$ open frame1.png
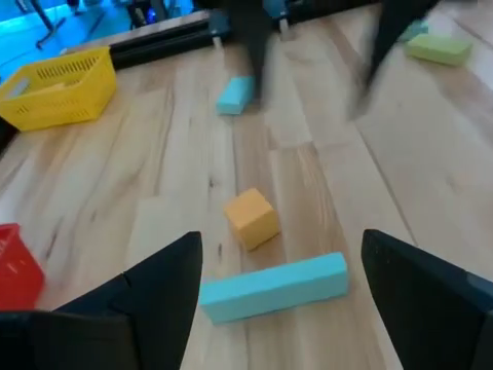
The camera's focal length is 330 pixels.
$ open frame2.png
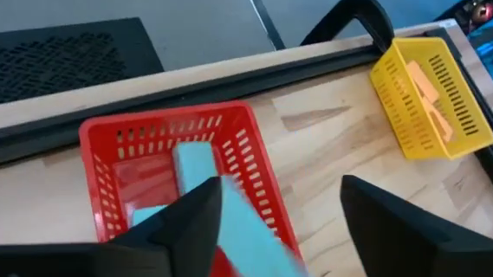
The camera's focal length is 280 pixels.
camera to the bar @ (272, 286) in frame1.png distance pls Estimated at 0.199 m.
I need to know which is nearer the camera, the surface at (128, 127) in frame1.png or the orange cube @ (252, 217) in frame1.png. That's the orange cube @ (252, 217) in frame1.png.
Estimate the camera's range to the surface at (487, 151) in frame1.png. 0.266 m.
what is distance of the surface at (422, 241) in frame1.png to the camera Roughly 0.226 m from the viewpoint.
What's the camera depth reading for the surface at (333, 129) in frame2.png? 0.316 m from the camera.
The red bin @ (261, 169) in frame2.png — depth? About 0.207 m.
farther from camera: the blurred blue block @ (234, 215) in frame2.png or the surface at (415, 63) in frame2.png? It's the surface at (415, 63) in frame2.png.
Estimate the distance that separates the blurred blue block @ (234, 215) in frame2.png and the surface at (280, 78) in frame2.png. ~0.156 m
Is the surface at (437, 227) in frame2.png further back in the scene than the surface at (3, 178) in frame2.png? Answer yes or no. No.
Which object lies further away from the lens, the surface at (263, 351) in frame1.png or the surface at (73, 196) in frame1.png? The surface at (73, 196) in frame1.png, by depth.
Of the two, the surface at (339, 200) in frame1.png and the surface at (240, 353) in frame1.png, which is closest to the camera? Should be the surface at (240, 353) in frame1.png.
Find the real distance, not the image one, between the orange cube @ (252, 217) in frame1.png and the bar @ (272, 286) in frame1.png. I'd say 0.056 m.
